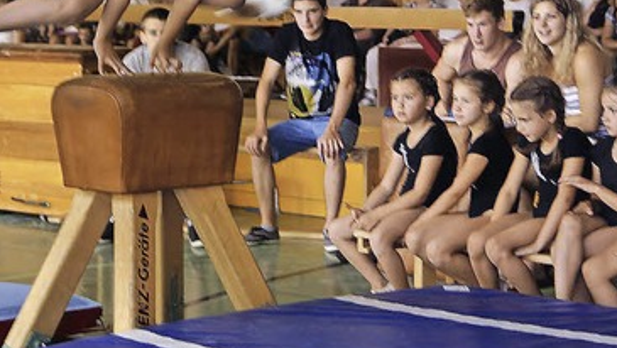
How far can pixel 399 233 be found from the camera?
6372mm

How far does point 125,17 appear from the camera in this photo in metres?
9.96

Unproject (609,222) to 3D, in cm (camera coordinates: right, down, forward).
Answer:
(113, 18, 593)

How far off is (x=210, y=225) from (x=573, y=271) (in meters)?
1.36

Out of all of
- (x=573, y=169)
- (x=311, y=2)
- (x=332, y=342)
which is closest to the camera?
(x=332, y=342)

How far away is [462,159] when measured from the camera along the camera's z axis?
705 centimetres

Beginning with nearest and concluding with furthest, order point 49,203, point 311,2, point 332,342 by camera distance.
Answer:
point 332,342, point 311,2, point 49,203

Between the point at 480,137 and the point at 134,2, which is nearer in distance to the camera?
the point at 480,137

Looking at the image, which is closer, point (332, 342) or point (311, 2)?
point (332, 342)

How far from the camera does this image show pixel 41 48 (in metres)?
9.51

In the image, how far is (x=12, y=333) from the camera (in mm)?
5113

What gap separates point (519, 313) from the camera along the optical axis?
4991 mm

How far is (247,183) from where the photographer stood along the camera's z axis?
9.68 metres

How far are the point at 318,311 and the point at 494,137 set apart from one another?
162cm

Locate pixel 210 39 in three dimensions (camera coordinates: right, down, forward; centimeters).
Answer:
(-88, -121, 1420)

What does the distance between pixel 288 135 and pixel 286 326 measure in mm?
3550

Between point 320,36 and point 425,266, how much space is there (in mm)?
2009

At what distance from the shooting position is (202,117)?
17.6 feet

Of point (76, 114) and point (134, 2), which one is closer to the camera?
point (76, 114)

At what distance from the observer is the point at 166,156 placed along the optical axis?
5.24 meters

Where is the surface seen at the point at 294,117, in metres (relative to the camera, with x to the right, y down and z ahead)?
(-0.07, -0.30, 8.29)

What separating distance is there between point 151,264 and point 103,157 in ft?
1.28

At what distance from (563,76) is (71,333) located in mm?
2239
